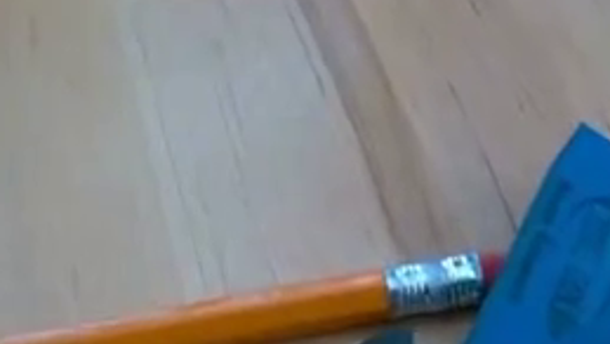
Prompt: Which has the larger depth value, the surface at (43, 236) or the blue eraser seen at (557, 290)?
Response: The surface at (43, 236).

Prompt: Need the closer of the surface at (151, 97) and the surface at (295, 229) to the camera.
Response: The surface at (295, 229).

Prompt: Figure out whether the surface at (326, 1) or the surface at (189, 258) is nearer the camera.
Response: The surface at (189, 258).

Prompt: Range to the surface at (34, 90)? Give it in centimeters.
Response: 15.0 cm.

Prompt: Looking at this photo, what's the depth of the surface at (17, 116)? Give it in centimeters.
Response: 14.7 cm.

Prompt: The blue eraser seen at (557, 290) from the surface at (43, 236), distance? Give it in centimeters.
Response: 8.1 cm.

